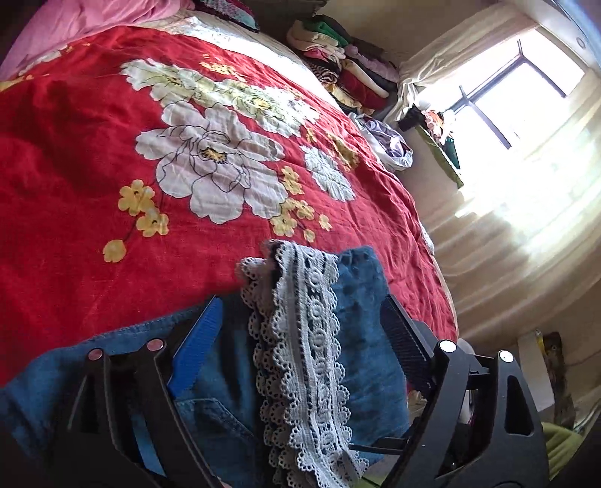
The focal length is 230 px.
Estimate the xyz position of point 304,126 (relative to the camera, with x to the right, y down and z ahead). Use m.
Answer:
(0.007, -0.194, 0.365)

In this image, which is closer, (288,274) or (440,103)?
(288,274)

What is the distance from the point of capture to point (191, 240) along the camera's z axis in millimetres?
153

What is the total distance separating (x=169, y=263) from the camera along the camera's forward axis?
13.4cm

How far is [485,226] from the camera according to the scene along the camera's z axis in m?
1.184

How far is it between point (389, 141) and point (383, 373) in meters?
1.676

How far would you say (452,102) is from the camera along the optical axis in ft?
5.863

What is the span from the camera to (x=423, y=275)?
396mm

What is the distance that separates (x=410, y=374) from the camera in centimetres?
7.2

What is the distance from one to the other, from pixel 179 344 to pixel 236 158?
193 mm

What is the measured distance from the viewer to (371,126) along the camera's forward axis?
156.1 centimetres

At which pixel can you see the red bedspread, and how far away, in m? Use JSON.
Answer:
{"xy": [113, 158], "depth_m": 0.126}

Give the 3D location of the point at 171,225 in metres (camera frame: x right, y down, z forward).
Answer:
(-0.091, -0.010, 0.146)

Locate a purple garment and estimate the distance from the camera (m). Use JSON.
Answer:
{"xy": [387, 143], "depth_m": 1.496}

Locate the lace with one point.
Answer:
(304, 338)

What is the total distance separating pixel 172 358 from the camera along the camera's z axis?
6.5cm

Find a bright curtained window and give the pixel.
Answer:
(526, 94)

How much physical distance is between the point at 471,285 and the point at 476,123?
5.541 feet

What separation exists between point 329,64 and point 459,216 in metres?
1.405

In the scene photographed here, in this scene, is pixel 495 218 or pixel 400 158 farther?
pixel 400 158

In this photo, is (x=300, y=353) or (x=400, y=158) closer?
(x=300, y=353)
